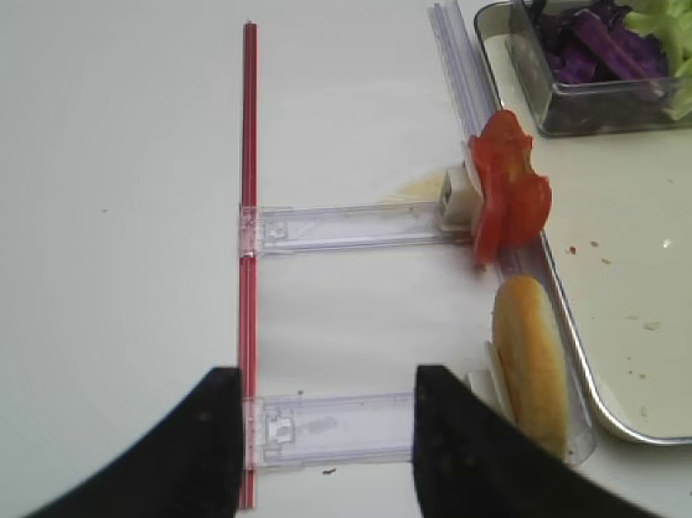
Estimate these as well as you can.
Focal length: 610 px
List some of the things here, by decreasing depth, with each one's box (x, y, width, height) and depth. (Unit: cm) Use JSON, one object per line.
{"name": "clear plastic rail", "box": [429, 1, 67, 139], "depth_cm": 47.4}
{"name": "purple cabbage", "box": [537, 0, 131, 84], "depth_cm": 45.1}
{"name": "red plastic strip", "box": [238, 22, 20, 487], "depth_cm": 35.9}
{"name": "red toy tomato", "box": [469, 110, 83, 155], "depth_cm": 35.6}
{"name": "round tan food", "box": [492, 275, 76, 185], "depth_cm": 26.1}

